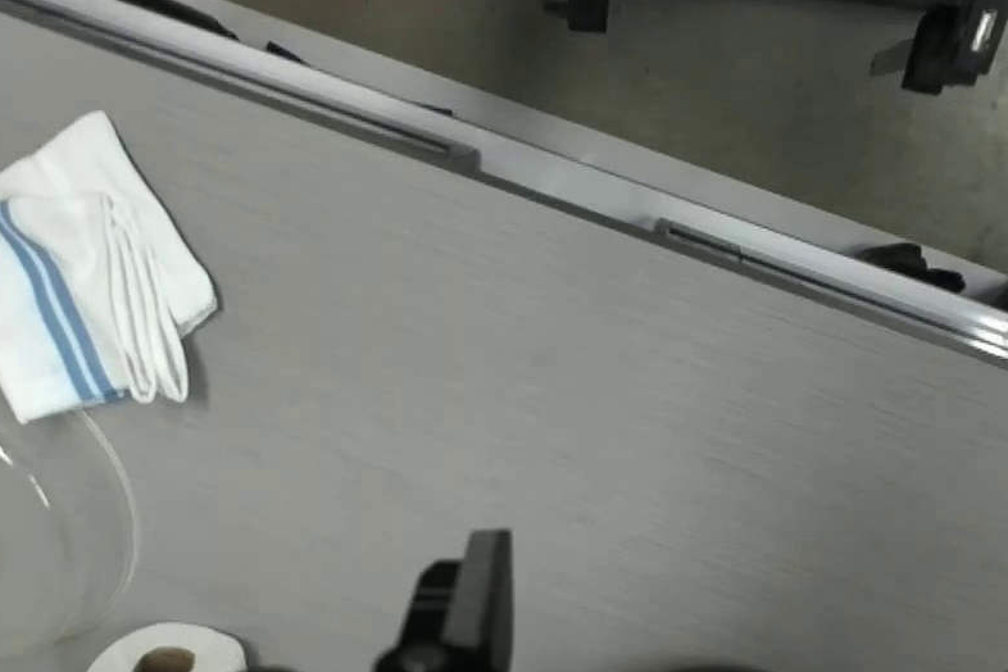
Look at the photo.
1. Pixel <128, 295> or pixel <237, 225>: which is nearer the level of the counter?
pixel <237, 225>
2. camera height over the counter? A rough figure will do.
approximately 58 cm
